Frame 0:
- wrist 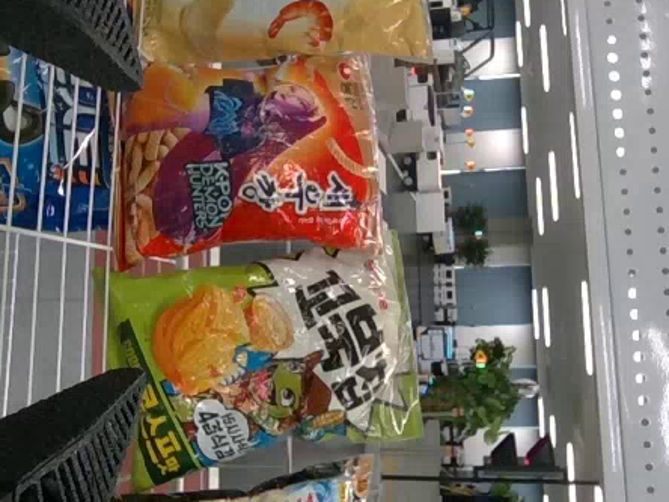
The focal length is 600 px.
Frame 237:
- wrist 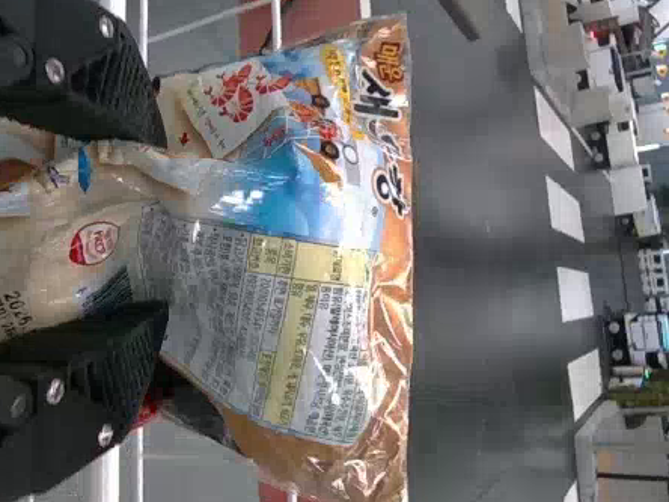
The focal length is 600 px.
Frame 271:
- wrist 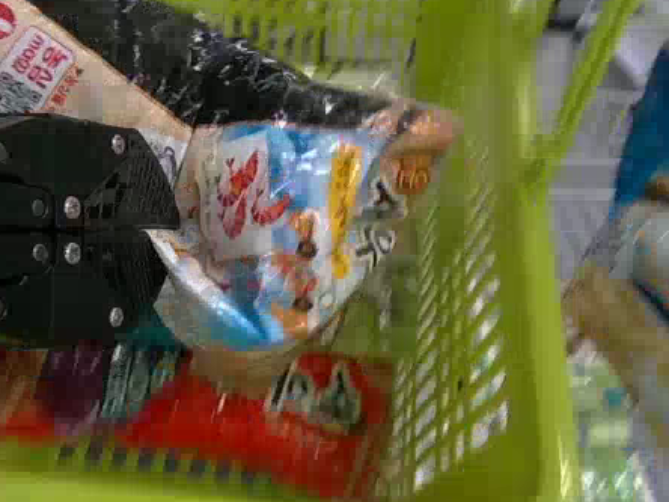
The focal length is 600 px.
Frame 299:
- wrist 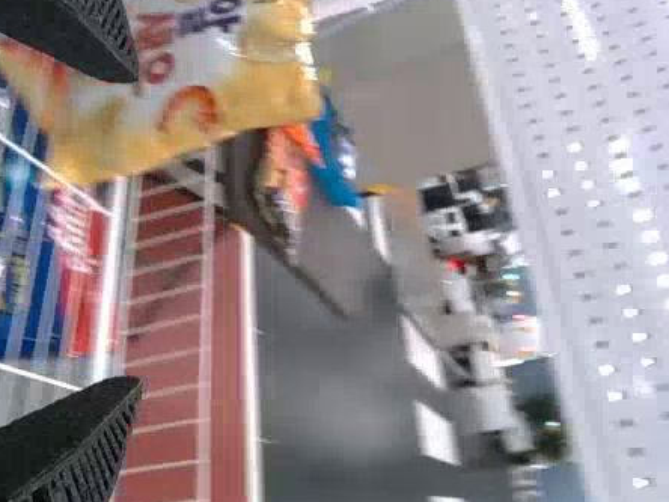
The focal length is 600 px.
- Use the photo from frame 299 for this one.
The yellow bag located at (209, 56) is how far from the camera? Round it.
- 44 centimeters
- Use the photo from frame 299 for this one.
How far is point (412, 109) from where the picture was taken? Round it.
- 209 centimeters
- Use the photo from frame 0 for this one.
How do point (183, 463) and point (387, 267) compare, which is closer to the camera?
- point (183, 463)
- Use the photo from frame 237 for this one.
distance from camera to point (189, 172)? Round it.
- 16 centimeters
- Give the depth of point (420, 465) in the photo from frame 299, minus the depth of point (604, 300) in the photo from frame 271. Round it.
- 469 centimeters
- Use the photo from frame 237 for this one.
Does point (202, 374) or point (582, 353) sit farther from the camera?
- point (582, 353)
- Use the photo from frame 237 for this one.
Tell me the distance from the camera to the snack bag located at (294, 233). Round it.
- 16 centimeters
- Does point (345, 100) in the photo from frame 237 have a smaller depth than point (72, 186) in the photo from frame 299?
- yes
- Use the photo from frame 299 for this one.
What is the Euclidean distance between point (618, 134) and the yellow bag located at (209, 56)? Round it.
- 30 centimeters
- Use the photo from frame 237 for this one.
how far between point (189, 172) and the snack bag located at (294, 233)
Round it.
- 3 centimeters
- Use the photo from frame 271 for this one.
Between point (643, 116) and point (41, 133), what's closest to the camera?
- point (41, 133)
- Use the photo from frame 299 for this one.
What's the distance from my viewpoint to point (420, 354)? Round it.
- 614 centimeters
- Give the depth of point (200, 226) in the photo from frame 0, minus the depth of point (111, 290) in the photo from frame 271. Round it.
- 29 centimeters
